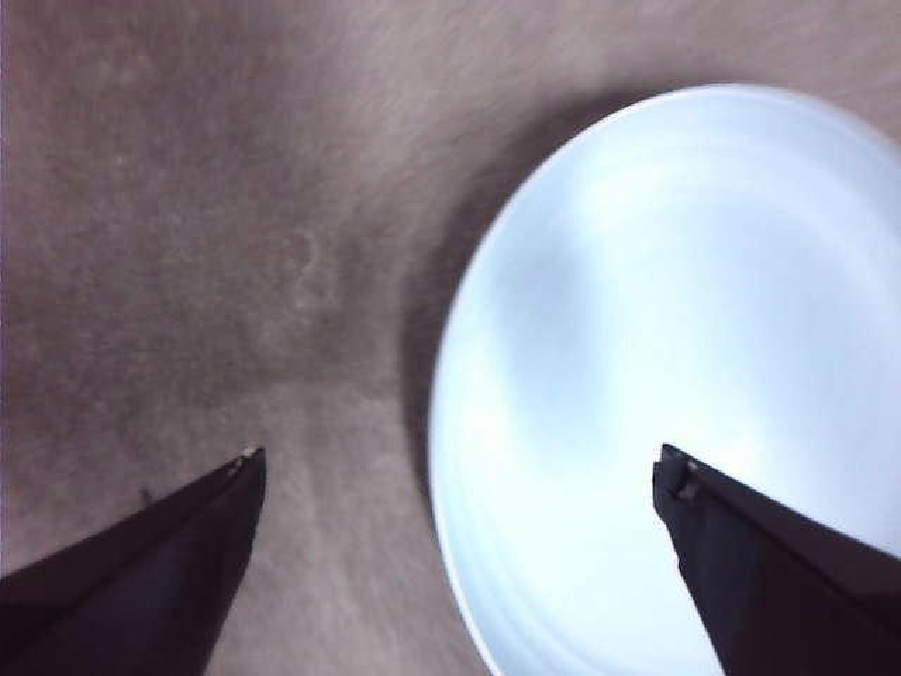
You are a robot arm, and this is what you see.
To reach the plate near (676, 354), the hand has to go right.
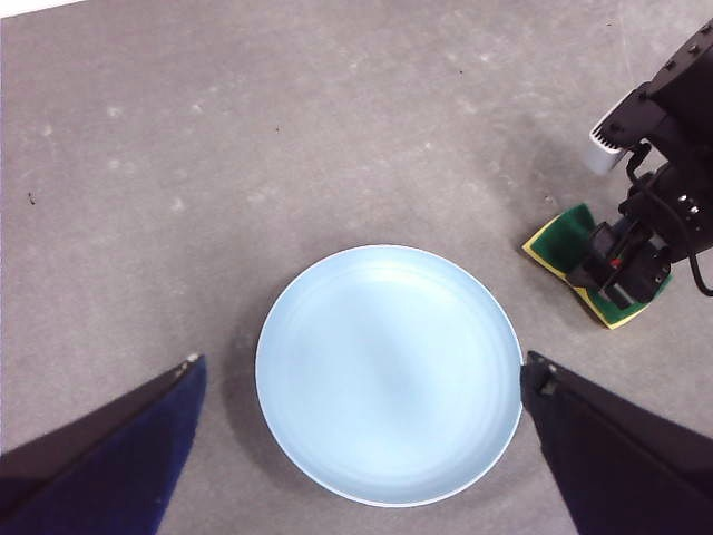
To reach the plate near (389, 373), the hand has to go right.
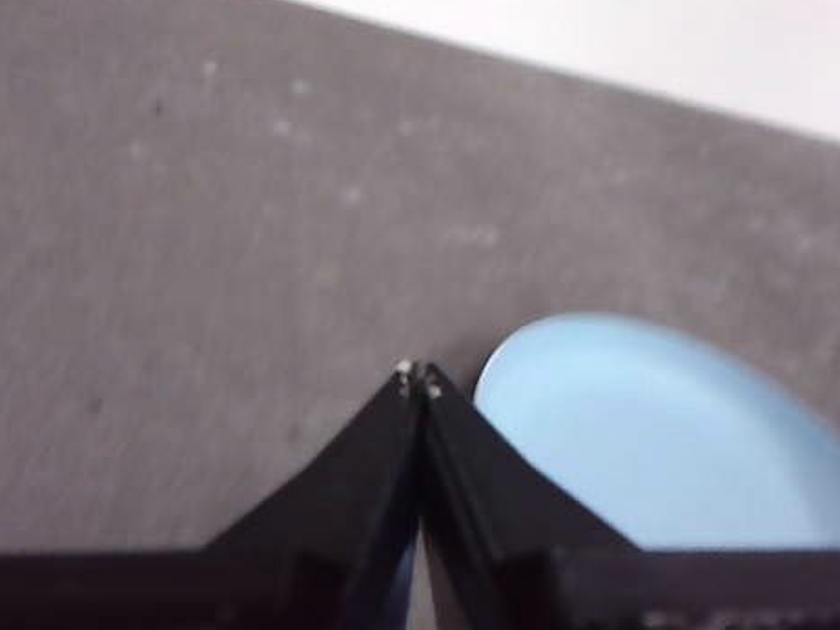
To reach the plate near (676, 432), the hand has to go right.
